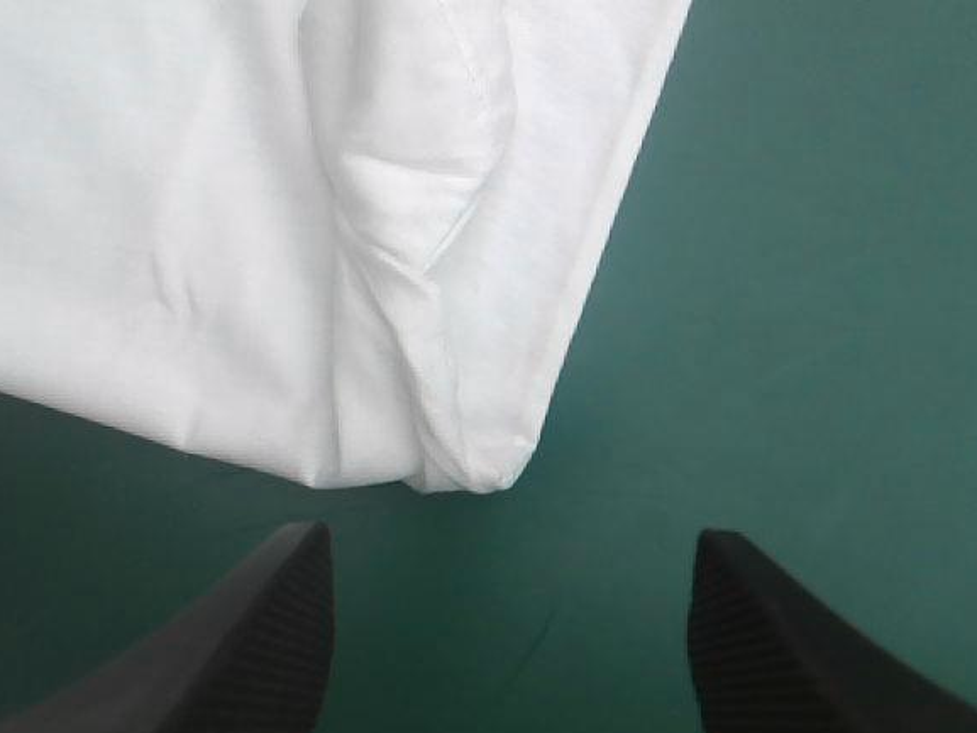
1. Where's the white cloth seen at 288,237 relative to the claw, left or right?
left
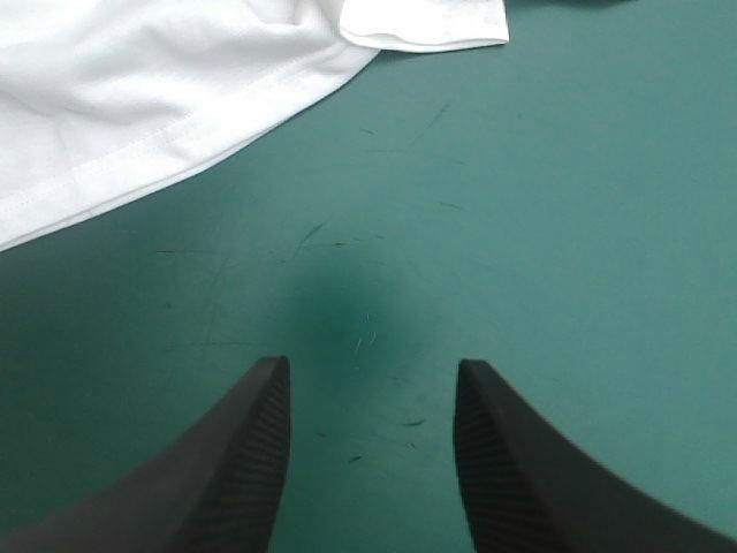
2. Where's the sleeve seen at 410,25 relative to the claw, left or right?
right
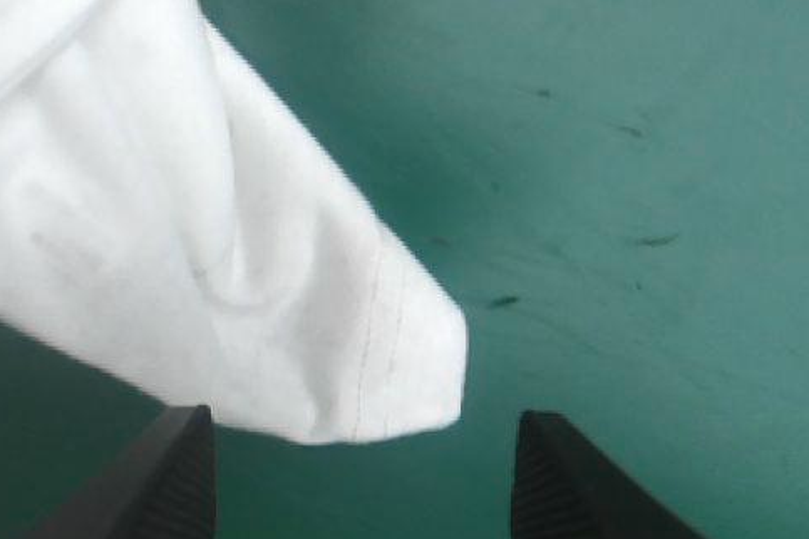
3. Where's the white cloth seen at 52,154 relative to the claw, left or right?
left
